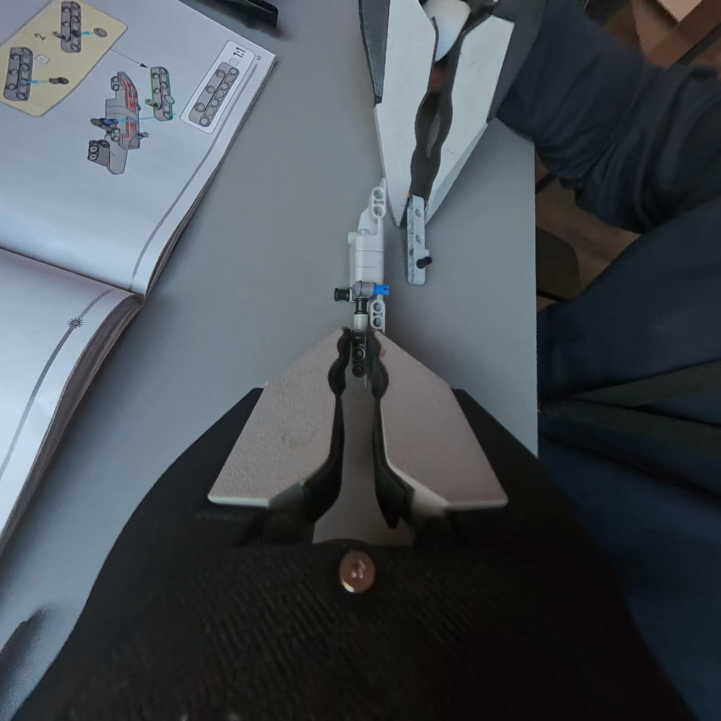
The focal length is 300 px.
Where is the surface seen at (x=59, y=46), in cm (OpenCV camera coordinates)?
(-15.3, -15.9, 15.4)

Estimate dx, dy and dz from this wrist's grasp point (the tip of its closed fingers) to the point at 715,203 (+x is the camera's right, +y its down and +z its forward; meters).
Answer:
(0.248, -0.095, 0.059)

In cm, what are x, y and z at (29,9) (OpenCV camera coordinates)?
(-16.7, -17.7, 15.3)

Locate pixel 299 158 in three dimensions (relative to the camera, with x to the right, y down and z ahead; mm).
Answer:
(-39, -129, 193)

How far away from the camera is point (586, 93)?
27.0 cm

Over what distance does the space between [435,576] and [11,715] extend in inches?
5.76

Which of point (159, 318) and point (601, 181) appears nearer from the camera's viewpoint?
point (159, 318)

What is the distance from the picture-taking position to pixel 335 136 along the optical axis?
0.686ft

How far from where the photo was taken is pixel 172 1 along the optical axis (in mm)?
187

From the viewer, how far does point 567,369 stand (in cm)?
24.3

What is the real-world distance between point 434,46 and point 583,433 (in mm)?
250

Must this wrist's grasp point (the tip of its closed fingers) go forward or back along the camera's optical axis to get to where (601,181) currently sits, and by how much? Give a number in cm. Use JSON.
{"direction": "forward", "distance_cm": 17.2}

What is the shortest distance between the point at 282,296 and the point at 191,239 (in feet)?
0.170

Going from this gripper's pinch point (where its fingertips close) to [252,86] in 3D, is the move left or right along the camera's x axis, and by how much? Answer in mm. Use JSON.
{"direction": "left", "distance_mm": 68}

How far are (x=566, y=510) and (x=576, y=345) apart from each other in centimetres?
22.9

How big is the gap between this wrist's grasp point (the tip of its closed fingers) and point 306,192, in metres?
0.102

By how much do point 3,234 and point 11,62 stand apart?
0.095 meters

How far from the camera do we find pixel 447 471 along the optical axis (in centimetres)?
7.0

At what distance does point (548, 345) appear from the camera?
270 millimetres

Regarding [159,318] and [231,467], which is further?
[159,318]

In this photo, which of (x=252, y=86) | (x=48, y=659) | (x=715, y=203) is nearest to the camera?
(x=48, y=659)

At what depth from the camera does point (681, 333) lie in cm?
19.1

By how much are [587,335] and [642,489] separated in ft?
0.375

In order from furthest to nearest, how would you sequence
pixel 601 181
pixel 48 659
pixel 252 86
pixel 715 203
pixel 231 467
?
pixel 601 181 → pixel 715 203 → pixel 252 86 → pixel 48 659 → pixel 231 467

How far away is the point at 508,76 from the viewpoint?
6.39 inches

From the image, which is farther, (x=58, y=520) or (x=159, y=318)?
(x=159, y=318)

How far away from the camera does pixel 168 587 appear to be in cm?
4.8
